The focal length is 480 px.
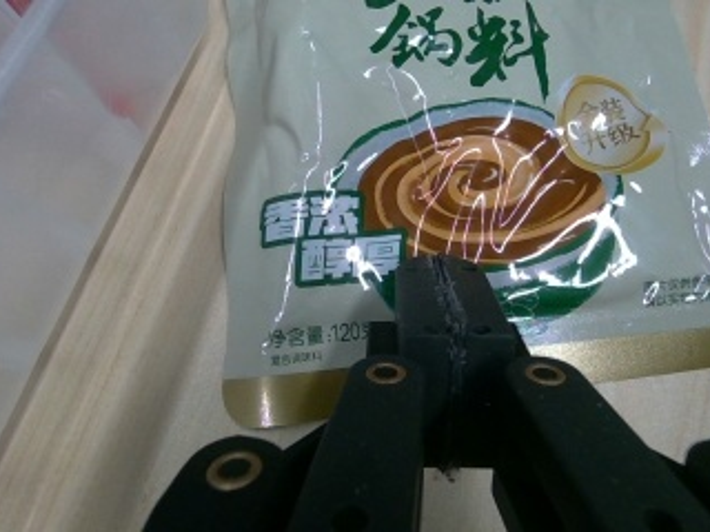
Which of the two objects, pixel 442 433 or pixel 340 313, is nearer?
pixel 442 433

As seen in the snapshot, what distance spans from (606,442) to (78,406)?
107 mm

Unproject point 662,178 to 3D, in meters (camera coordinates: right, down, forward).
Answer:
(0.080, -0.023, 0.118)

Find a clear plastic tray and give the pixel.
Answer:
(23, 222)

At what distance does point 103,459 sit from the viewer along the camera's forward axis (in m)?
0.107

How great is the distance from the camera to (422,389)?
0.062m

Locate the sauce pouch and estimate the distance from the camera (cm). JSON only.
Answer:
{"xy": [478, 167], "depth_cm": 11.5}

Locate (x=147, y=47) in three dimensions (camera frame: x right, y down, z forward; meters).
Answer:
(-0.048, -0.051, 0.116)

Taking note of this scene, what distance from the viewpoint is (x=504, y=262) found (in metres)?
0.110

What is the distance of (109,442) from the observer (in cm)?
10.8

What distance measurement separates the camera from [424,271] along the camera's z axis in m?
0.091

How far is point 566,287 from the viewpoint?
110mm

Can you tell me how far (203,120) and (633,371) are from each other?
126 millimetres

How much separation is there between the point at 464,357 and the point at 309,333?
5.0cm

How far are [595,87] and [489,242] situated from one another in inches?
2.16

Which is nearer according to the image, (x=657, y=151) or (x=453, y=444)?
(x=453, y=444)

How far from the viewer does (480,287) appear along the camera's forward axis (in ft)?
0.273

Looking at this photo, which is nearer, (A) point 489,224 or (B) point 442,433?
(B) point 442,433

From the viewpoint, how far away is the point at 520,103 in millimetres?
120
